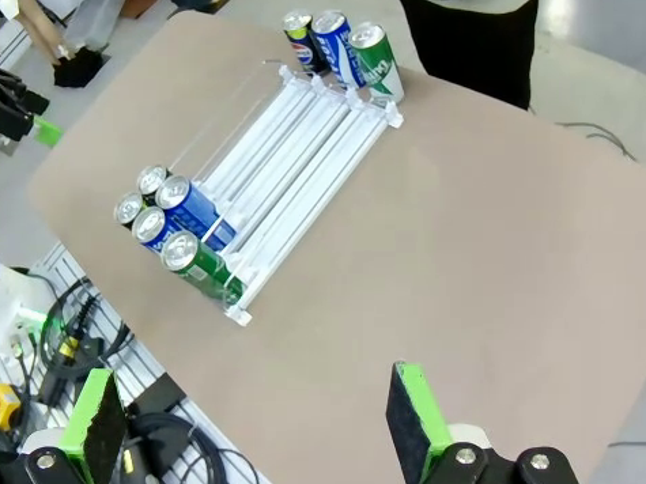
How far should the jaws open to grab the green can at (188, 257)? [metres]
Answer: Approximately 0.048 metres.
